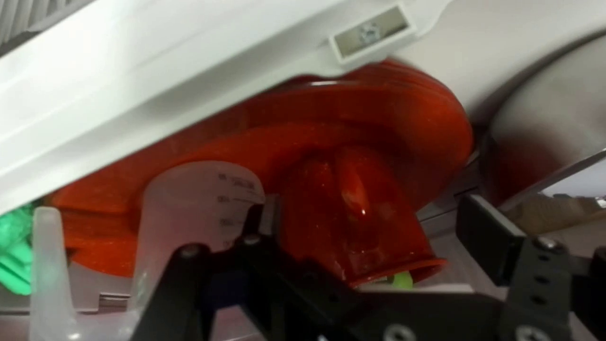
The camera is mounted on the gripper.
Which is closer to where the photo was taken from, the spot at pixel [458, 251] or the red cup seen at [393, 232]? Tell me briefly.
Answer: The red cup seen at [393, 232], I think.
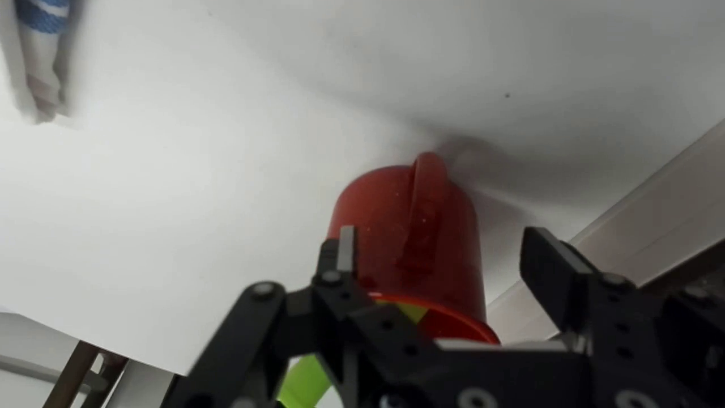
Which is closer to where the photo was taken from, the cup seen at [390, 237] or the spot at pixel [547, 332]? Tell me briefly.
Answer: The cup seen at [390, 237], I think.
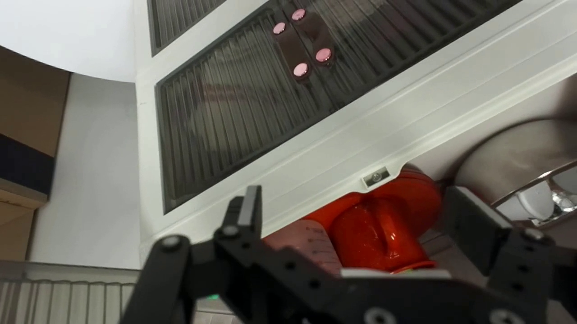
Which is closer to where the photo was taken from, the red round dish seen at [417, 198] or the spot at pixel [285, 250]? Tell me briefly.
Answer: The spot at pixel [285, 250], I think.
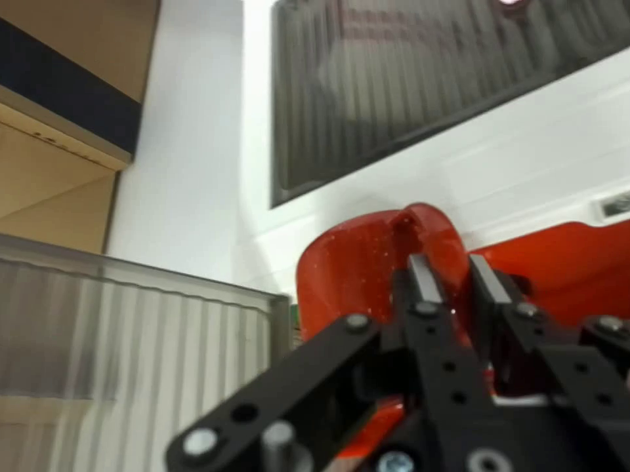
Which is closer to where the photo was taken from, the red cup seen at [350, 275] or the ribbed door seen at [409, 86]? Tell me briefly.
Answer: The red cup, I think.
